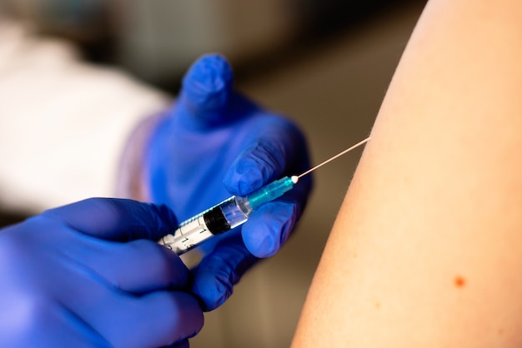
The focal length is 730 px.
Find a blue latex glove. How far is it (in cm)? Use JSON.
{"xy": [222, 170], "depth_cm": 34.0}
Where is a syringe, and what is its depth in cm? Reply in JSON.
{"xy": [232, 211], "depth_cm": 27.4}
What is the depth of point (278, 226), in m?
0.265
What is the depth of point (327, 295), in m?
0.249
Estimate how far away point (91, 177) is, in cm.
43.8
